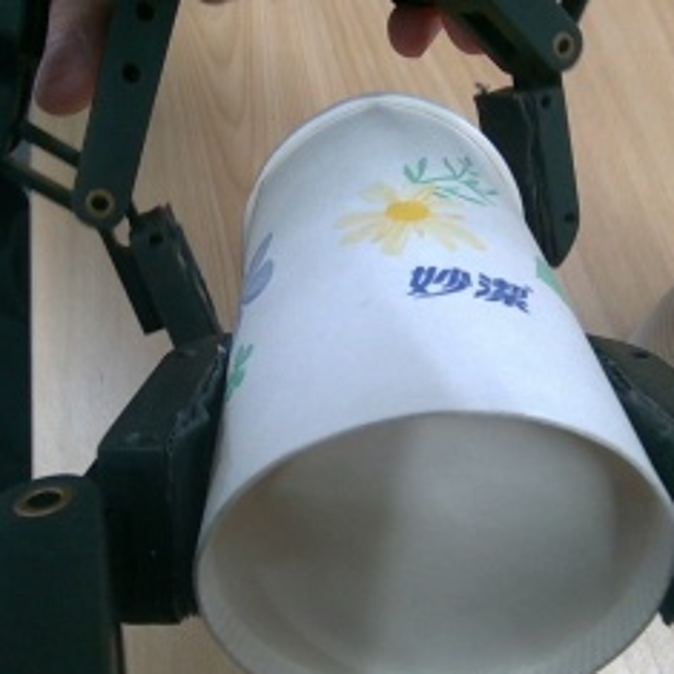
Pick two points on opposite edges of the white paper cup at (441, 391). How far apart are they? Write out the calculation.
Actual size ≈ 4.4 cm
Edges: (230, 391), (612, 391)
Size in pixels = 612 - 230 = 382 px
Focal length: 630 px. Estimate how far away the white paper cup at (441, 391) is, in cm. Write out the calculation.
Depth = focal length × actual size / size in pixels = 630 × 4.4 / 382 = 7.3 cm
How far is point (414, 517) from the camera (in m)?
0.074
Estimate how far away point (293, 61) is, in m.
0.308
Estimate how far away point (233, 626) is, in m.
0.077
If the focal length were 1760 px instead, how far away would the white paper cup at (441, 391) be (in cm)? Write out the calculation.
Depth = focal length × actual size / size in pixels = 1760 × 4.4 / 382 = 20.3 cm
